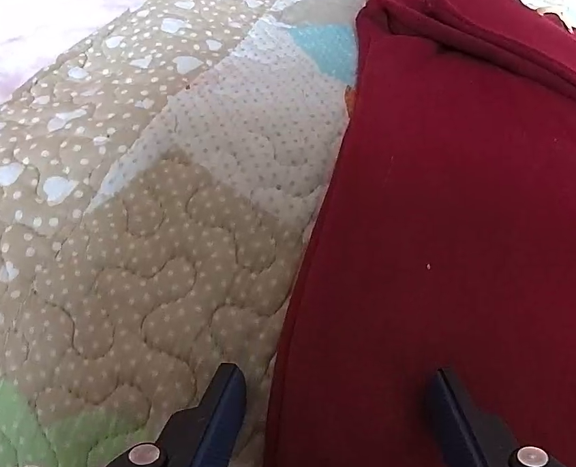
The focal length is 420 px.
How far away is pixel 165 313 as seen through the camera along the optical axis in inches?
4.95

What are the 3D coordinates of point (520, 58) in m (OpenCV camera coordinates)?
(0.141, -0.115, 0.219)

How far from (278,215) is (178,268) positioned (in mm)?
39

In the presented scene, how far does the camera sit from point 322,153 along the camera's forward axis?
0.169m

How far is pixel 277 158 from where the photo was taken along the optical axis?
0.165 m

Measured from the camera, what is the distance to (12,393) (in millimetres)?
102

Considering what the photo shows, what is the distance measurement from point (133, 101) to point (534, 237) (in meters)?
0.181

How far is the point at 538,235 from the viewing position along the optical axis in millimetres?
145

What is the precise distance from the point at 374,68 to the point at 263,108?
2.56 inches

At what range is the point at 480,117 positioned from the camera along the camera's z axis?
188 mm

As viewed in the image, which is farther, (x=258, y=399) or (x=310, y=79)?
(x=310, y=79)

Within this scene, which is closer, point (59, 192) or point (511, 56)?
point (59, 192)

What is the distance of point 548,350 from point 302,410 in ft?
0.276

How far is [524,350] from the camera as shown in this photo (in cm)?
11.7

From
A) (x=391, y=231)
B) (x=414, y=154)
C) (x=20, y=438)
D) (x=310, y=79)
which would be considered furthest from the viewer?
(x=310, y=79)

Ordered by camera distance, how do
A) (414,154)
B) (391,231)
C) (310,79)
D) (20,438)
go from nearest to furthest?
(20,438) → (391,231) → (414,154) → (310,79)

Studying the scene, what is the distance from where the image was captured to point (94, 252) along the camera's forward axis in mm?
134

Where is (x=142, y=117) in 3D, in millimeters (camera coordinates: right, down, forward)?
(-64, -51, 171)

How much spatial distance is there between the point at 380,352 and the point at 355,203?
0.180 feet

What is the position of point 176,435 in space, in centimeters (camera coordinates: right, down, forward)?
(-2.6, 4.3, 8.2)

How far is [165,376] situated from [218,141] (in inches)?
3.70

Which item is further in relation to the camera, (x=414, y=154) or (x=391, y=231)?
(x=414, y=154)

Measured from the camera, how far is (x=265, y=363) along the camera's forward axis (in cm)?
12.1
